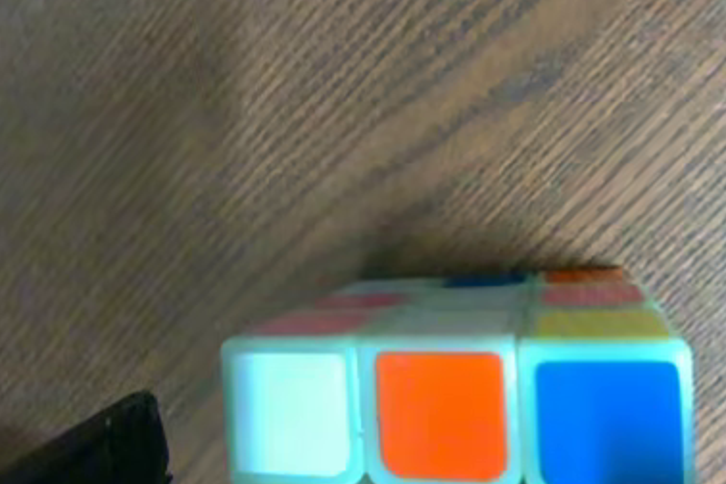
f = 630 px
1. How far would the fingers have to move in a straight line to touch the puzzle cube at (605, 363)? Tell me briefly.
4 cm from the fingertips.
